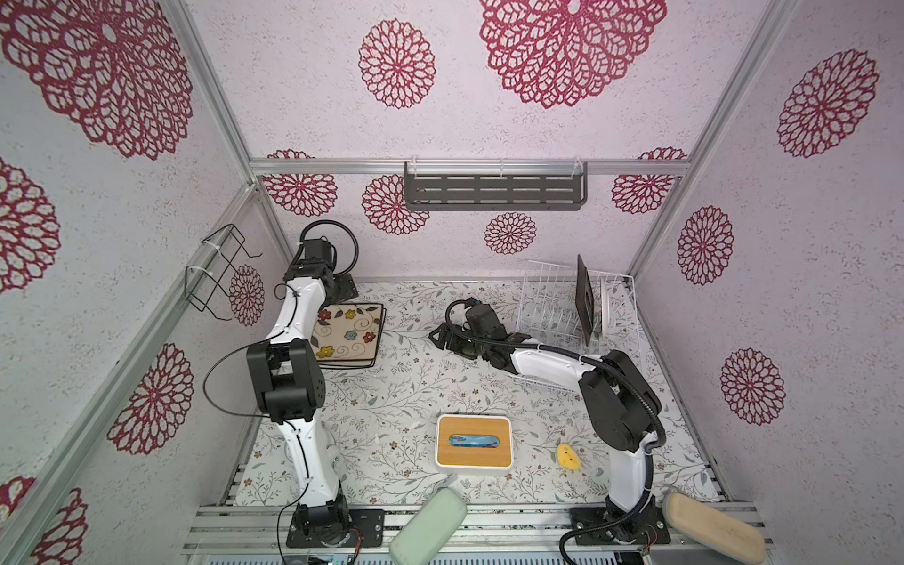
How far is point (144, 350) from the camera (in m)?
0.606
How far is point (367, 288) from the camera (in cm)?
121.2
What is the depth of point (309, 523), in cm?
65.6
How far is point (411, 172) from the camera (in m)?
0.941
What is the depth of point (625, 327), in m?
1.124
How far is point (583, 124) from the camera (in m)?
0.877
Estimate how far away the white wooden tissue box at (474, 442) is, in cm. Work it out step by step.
Real size ~ 12.5 cm
Endpoints: (474, 414), (474, 470)
Apparent size = 470 - 414 = 56 px
Focal length ~ 350 px
Distance from the camera = focal length * real size / apparent size = 350 * 12.5 / 56 = 78.1 cm
